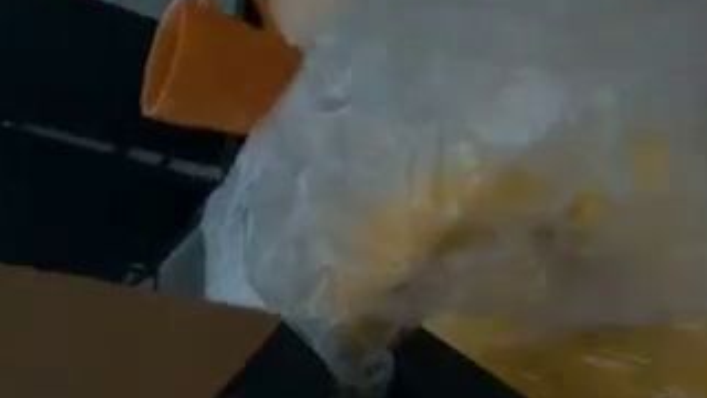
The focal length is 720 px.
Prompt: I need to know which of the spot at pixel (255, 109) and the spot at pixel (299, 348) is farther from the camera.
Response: the spot at pixel (255, 109)

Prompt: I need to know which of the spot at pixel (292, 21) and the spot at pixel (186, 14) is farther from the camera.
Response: the spot at pixel (292, 21)

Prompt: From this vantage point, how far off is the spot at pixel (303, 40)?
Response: about 53.7 cm

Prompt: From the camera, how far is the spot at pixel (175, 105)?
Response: about 48.9 cm

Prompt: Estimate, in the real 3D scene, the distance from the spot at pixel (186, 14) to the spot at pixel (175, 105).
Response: about 6.2 cm

